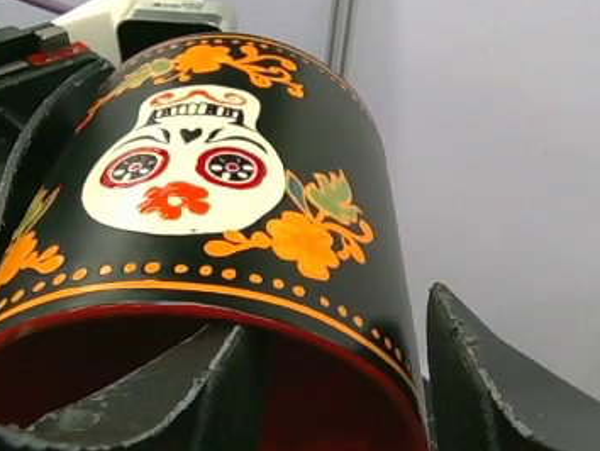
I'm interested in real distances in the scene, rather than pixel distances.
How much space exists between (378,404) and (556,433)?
97 mm

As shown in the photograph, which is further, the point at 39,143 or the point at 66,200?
the point at 39,143

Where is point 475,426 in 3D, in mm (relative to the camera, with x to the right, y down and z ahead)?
(22, 25, 82)

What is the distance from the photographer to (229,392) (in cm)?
10.1

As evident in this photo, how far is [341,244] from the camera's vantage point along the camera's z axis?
14.3 cm

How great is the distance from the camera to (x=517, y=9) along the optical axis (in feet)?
2.432

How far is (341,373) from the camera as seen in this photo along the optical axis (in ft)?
0.583

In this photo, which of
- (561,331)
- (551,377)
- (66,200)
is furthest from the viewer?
(561,331)

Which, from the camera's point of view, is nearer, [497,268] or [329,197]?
[329,197]

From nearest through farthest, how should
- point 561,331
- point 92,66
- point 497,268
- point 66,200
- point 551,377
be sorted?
1. point 551,377
2. point 66,200
3. point 92,66
4. point 561,331
5. point 497,268

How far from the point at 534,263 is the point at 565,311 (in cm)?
6.6

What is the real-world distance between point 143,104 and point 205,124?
0.020 m

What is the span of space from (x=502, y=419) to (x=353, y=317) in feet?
0.180

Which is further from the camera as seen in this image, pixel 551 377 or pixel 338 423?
pixel 338 423

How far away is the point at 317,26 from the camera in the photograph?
983 mm

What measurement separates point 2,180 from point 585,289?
67.8 cm

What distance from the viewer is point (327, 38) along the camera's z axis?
39.38 inches

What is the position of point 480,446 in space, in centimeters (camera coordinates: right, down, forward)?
(2.2, 2.7, 7.8)

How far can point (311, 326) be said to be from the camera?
0.121m

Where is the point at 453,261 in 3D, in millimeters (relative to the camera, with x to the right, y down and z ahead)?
(209, 49, 889)

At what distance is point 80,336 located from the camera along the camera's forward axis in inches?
6.74

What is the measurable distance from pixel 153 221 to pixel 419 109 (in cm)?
80.7

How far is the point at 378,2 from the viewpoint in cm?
93.3
